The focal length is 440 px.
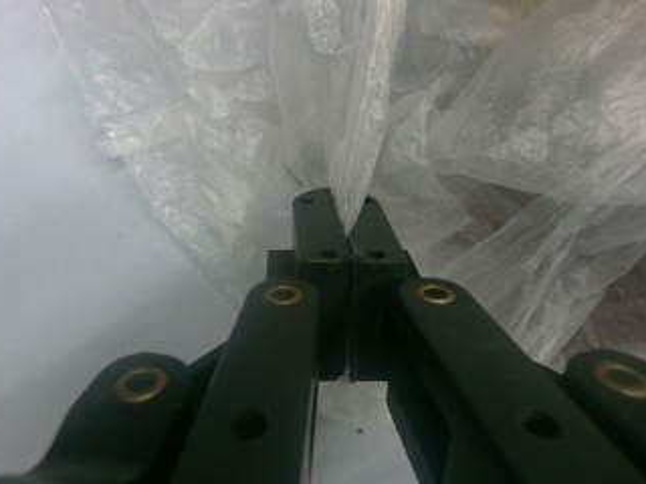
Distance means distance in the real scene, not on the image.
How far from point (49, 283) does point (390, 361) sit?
0.253 ft

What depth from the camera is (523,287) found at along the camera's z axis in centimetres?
10.6

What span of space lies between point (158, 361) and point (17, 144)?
3.22 inches

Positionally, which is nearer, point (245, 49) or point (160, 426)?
point (160, 426)

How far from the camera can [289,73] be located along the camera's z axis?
4.59 inches

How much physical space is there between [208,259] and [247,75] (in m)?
0.054

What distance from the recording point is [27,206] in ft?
0.333

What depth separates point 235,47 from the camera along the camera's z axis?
11.8cm

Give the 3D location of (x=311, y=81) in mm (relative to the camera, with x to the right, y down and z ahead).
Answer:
(-3, -42, 114)

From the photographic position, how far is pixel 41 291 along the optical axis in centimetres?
9.5

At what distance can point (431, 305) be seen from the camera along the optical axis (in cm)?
7.3

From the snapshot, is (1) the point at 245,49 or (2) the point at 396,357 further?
(1) the point at 245,49

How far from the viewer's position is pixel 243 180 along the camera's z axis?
10.8 centimetres

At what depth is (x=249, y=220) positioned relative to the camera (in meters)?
0.104

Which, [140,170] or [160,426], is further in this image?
[140,170]

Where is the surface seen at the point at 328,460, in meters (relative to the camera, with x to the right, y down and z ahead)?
(0.001, 0.047, 0.094)

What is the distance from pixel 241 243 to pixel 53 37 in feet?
0.279
